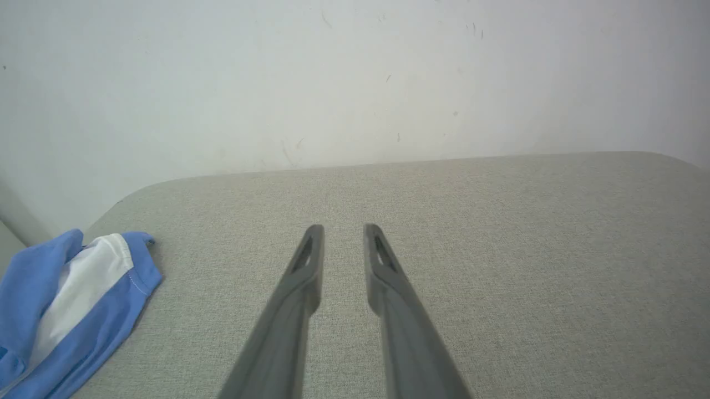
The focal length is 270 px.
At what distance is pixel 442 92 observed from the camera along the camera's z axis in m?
0.575

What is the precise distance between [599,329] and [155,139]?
2.592 feet

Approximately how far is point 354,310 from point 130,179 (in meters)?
0.704

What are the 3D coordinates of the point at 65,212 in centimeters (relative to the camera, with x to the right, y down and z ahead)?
(-77.7, 5.3, 70.9)

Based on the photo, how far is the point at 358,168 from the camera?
47.9 cm

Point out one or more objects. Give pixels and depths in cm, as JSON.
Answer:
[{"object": "garment", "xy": [84, 299], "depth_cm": 23.1}]

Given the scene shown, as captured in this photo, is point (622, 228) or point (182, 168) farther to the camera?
point (182, 168)

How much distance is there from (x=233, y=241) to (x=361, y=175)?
0.218 meters

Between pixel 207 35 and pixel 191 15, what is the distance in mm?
39

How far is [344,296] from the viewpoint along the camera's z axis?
25.4cm

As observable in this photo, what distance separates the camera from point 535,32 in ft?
1.684

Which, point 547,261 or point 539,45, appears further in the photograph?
point 539,45

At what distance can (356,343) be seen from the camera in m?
0.222

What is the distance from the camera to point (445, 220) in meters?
0.329

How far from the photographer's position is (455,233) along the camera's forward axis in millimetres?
311

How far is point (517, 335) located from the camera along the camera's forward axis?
0.218 m

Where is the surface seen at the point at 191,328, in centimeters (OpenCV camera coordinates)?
(-14.5, 12.3, 24.3)
